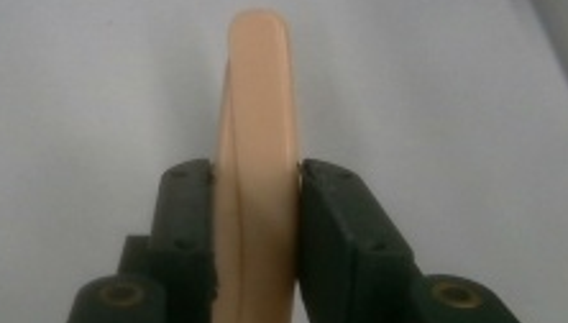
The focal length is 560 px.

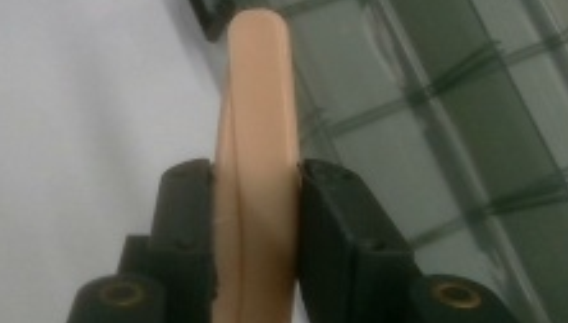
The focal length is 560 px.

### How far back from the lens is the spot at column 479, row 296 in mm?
Approximately 71 mm.

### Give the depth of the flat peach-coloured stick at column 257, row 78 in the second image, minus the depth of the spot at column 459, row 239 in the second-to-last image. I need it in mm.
-60 mm.

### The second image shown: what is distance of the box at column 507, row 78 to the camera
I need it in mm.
Approximately 182 mm.

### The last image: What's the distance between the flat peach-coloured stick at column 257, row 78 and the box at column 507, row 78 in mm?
Approximately 120 mm.

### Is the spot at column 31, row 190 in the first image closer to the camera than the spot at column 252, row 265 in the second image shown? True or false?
False.

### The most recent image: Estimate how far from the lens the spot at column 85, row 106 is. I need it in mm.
Approximately 186 mm.

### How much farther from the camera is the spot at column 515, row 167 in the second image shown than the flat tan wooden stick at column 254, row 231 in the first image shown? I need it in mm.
110 mm.

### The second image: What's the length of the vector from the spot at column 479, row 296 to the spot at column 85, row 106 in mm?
Approximately 152 mm.

